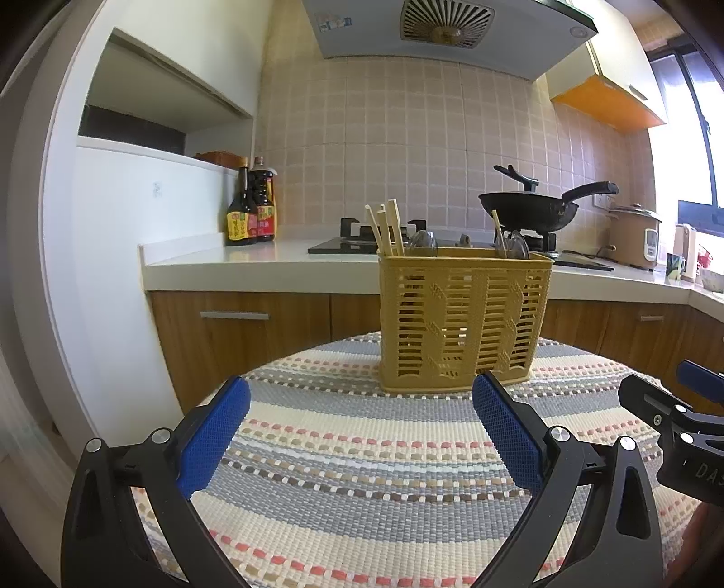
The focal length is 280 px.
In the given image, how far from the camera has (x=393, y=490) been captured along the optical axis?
17.0 centimetres

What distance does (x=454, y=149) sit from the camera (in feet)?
2.908

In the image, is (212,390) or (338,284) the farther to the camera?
(212,390)

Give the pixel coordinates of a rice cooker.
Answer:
(634, 235)

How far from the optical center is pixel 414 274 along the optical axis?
0.248m

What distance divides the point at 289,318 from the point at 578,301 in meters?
0.550

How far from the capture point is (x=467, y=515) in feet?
0.456

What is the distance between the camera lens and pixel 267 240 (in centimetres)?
87.2

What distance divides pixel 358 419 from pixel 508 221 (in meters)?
0.671

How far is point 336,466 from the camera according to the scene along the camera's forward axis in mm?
194

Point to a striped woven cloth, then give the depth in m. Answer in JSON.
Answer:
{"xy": [362, 457], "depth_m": 0.204}

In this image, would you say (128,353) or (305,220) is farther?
(305,220)

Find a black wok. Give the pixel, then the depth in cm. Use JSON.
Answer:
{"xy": [530, 208], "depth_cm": 58.5}

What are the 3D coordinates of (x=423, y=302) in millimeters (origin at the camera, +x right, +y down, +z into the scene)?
(57, 2, 257)

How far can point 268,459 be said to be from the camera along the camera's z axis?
196mm

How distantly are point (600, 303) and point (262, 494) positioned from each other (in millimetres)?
647

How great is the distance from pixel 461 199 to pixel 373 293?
71.8 cm

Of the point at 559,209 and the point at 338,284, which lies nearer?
the point at 338,284

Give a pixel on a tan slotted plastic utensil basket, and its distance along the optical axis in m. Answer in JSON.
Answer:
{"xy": [462, 321], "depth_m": 0.259}

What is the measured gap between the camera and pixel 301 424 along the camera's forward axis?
0.791 feet

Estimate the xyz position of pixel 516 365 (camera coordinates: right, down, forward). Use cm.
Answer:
(17.7, 7.6, 28.0)

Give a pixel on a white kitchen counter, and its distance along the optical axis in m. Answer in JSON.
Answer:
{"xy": [254, 260], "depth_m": 0.432}
